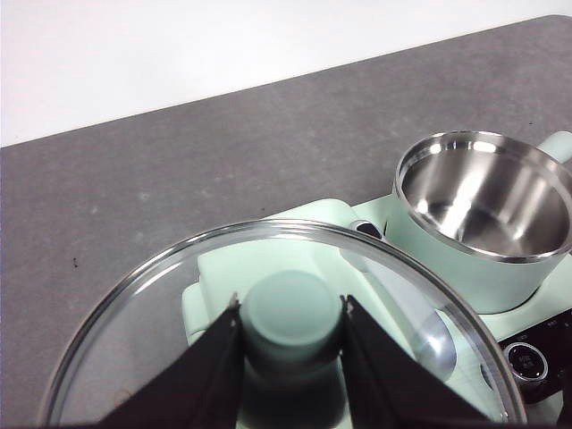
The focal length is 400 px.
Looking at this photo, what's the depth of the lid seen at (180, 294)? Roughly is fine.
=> 18 cm
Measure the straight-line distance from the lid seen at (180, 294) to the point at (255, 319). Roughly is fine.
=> 8 cm
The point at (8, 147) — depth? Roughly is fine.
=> 62 cm
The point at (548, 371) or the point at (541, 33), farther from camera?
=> the point at (541, 33)
